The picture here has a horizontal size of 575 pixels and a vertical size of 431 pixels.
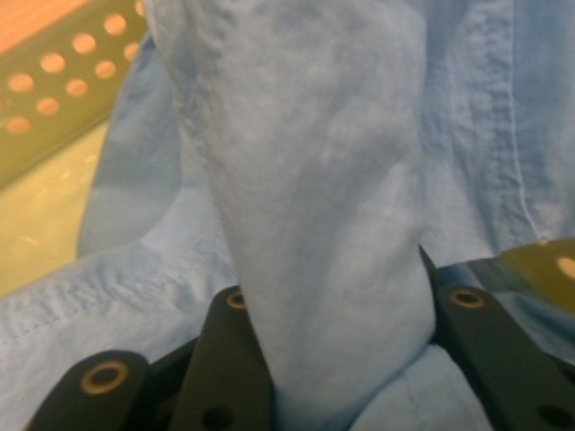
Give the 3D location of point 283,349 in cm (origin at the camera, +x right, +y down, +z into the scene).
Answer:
(-0.1, 2.1, 6.2)

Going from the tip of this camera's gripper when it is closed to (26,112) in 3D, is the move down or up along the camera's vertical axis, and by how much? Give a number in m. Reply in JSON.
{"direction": "up", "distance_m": 0.052}

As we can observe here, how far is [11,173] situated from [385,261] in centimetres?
19.0

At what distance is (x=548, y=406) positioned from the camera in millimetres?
51

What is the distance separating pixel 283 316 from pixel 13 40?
154mm

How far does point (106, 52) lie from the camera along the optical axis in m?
0.17

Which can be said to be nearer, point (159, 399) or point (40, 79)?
point (159, 399)

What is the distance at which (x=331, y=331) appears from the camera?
0.205ft

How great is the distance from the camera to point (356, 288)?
0.06 metres

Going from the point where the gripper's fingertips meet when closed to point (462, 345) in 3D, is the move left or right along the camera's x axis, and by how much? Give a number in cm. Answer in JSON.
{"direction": "right", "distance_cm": 1.9}

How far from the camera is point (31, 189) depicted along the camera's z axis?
18.8 cm

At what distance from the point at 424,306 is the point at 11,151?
0.19 m

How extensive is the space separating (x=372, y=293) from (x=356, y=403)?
17 mm

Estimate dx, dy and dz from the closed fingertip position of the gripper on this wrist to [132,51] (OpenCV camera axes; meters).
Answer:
(-0.079, -0.081, 0.059)

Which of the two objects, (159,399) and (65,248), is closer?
(159,399)

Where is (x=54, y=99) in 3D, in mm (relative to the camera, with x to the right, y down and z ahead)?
(-102, -51, 170)

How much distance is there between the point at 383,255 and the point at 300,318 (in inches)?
0.68

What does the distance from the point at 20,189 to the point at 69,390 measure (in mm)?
162

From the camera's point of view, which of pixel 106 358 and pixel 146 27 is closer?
pixel 106 358

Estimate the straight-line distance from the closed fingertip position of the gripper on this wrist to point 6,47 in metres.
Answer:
0.14

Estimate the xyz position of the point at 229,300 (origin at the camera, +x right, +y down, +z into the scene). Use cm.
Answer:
(-1.2, 1.8, 8.2)

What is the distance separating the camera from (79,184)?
0.19 meters

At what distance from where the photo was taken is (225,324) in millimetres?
74

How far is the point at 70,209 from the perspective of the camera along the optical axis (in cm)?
18.3

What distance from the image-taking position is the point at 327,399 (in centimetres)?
6.2
